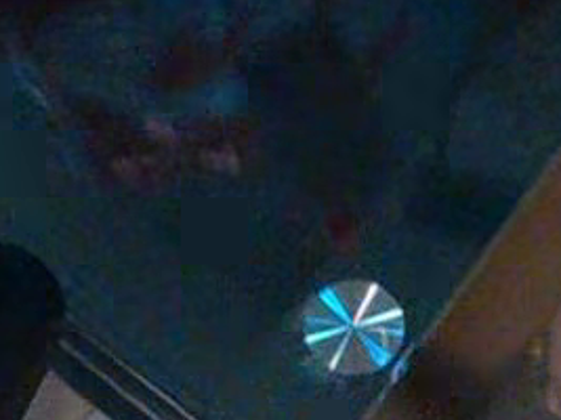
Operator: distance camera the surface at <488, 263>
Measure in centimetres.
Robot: 25.3 centimetres
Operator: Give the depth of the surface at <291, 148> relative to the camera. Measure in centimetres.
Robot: 27.3 centimetres
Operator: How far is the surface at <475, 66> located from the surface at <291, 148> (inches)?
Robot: 2.6 inches
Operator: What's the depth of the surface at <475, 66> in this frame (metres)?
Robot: 0.278 metres
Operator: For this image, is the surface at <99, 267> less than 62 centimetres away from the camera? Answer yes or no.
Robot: Yes
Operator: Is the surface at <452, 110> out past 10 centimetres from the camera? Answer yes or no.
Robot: Yes
